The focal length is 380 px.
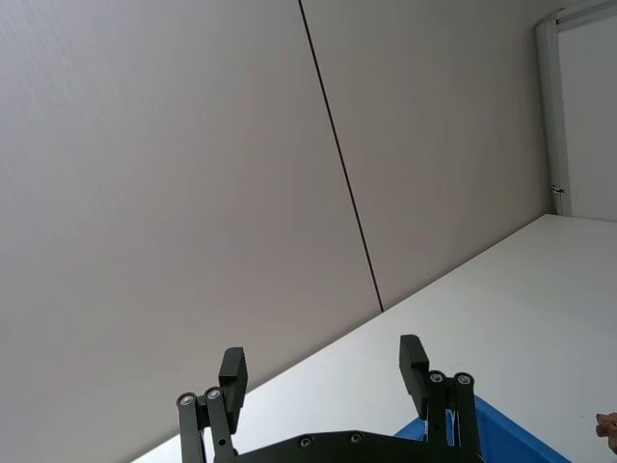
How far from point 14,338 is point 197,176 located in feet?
0.818

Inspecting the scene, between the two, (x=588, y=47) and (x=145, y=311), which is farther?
(x=588, y=47)

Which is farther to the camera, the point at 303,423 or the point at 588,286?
the point at 588,286

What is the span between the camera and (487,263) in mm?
644

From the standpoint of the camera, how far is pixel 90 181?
39.6 cm

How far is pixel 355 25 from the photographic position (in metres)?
0.508

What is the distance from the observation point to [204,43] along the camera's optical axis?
0.429m

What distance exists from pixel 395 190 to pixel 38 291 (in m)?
0.470

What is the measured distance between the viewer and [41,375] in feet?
1.312

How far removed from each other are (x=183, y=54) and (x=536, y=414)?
52.1 cm

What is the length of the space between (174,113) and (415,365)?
0.379m

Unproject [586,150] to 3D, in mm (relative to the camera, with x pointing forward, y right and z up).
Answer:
(634, 466, 127)

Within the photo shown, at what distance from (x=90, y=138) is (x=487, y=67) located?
0.596 metres

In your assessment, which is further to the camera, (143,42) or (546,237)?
(546,237)

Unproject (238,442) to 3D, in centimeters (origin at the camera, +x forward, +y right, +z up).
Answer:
(43.6, -8.3, -25.0)

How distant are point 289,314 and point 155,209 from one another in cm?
22.7

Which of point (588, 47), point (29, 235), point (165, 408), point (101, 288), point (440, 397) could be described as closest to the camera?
point (440, 397)

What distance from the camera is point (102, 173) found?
15.77 inches

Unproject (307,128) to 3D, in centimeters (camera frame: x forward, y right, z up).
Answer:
(50.0, -0.4, 12.8)

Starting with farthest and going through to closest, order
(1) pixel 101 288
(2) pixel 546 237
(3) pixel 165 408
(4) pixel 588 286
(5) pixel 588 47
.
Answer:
(2) pixel 546 237, (5) pixel 588 47, (4) pixel 588 286, (3) pixel 165 408, (1) pixel 101 288

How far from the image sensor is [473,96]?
62.1 cm

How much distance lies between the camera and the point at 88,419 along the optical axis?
0.427 m

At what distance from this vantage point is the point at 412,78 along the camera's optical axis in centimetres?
56.1
